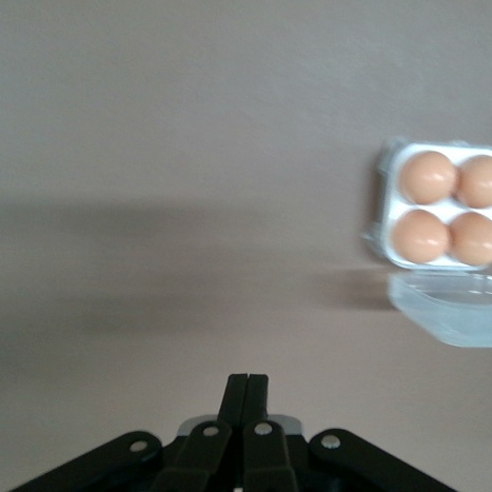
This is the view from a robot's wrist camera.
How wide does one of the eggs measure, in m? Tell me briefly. Looks like 0.042 meters.
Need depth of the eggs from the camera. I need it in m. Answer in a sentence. Its depth is about 0.295 meters.
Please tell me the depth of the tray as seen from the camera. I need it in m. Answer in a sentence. I'd estimate 0.322 meters.
